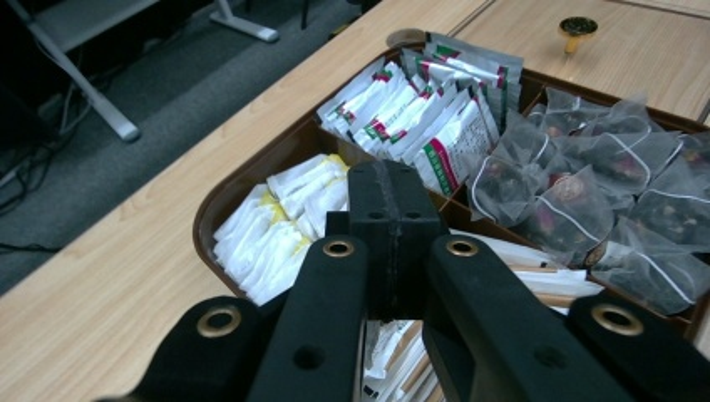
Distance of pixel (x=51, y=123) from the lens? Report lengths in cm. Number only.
157.0
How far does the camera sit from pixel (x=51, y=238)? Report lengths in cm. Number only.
117.6
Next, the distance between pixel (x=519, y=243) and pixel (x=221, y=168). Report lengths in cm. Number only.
26.8
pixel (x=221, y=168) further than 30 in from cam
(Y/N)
N
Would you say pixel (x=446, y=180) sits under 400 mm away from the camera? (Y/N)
Y
